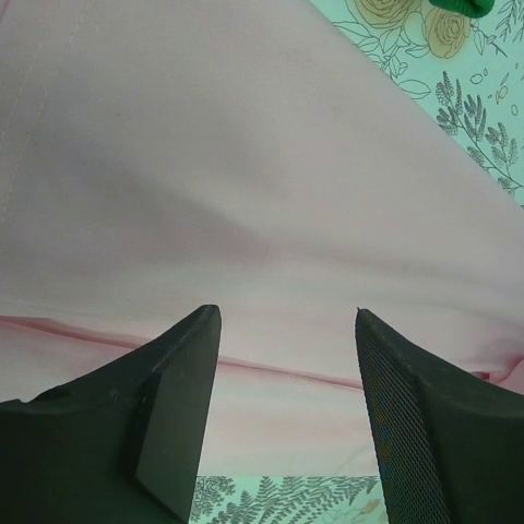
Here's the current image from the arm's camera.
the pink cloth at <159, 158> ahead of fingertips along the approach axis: 5.1 centimetres
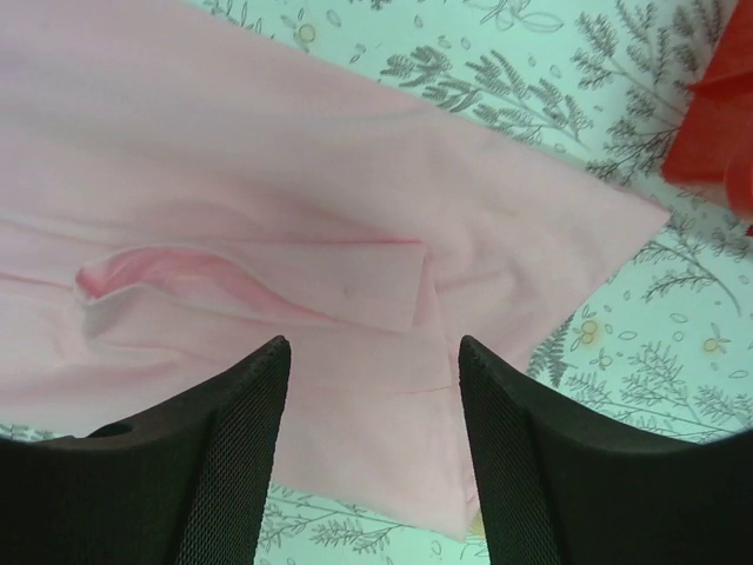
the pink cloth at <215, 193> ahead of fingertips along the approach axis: 9.8 centimetres
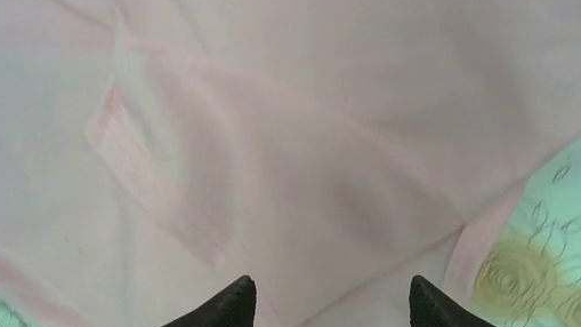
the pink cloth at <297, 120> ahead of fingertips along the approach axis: 9.4 centimetres
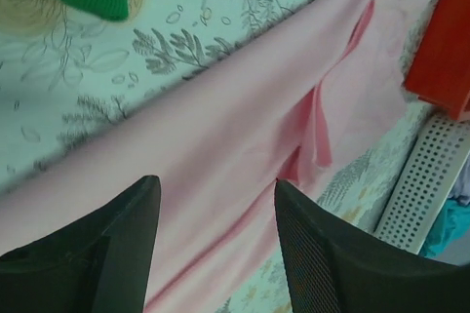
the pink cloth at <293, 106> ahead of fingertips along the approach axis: 13.4 centimetres
